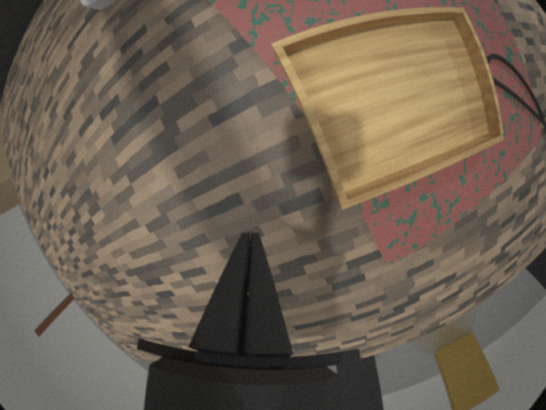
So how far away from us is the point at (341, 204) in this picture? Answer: Estimated at 130 millimeters.
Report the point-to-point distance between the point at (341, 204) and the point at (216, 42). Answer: Estimated: 146 millimeters.
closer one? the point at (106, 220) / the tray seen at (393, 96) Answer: The tray seen at (393, 96) is nearer.
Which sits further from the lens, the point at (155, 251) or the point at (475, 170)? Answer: the point at (155, 251)
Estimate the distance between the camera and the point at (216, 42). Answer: I'd say 114 millimeters.
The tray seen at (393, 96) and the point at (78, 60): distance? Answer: About 312 millimeters, straight-line.
